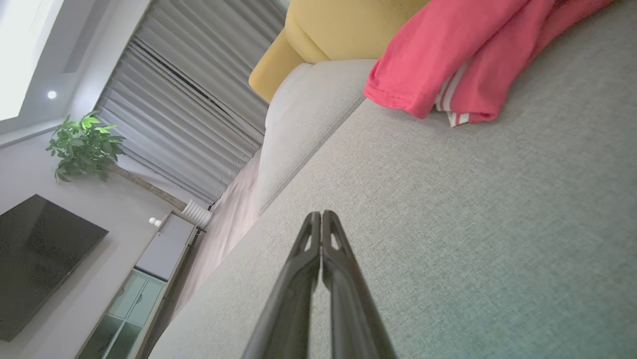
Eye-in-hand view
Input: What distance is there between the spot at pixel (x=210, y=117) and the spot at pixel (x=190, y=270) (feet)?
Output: 7
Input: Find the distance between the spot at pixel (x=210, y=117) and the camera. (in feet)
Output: 12
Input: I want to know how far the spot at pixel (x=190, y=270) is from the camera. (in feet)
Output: 8
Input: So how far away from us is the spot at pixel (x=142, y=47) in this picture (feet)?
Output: 10
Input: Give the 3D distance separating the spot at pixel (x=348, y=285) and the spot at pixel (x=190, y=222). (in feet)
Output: 11
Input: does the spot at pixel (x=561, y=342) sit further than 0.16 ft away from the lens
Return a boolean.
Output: true
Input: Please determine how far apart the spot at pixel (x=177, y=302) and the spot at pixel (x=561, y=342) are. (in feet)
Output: 9
